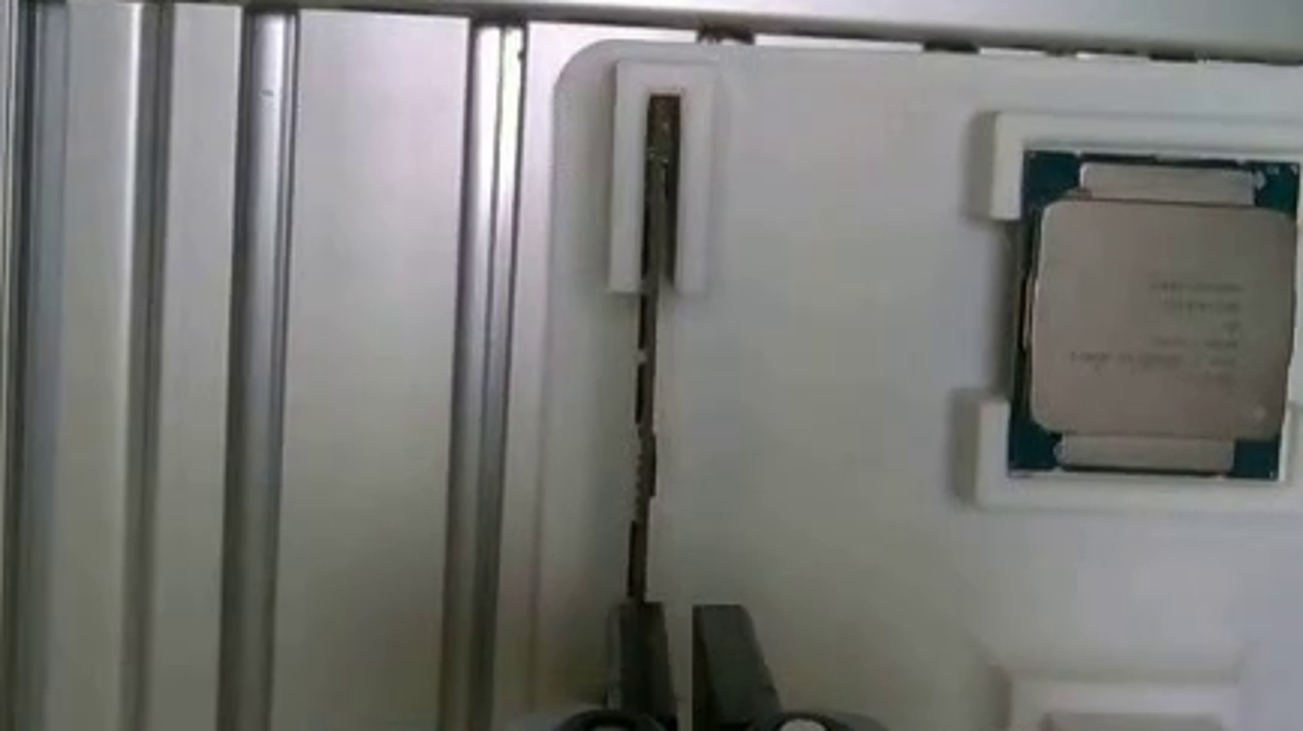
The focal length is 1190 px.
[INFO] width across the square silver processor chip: 0.04 m
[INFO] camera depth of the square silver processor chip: 0.19 m
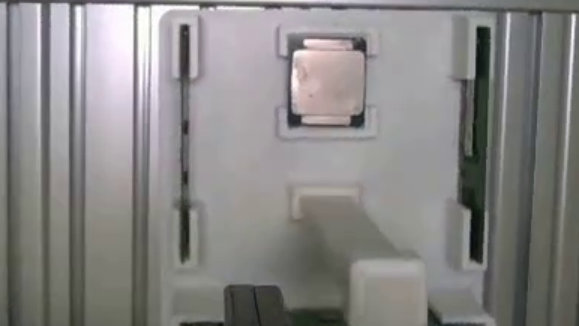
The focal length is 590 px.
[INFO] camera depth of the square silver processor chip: 0.34 m
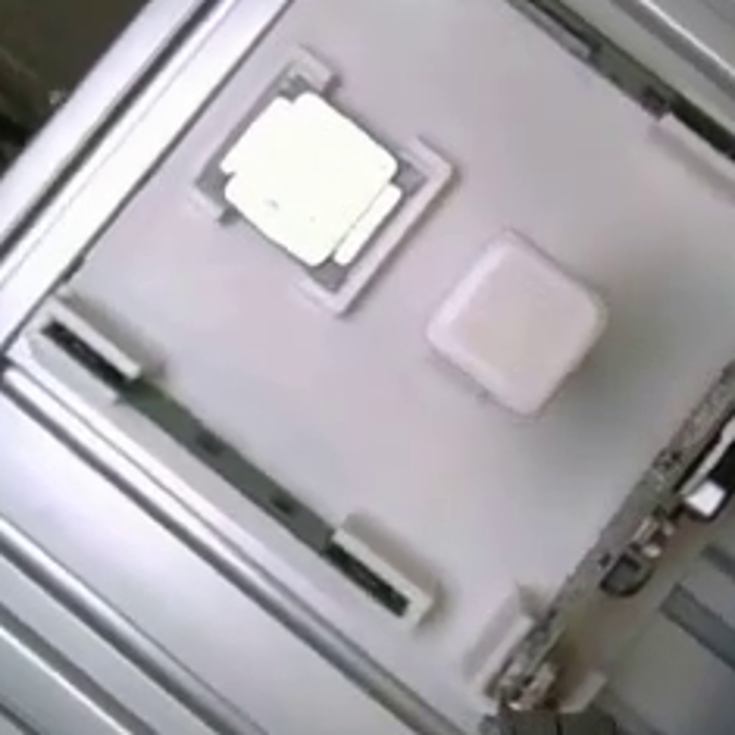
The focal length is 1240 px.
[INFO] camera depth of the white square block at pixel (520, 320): 0.24 m
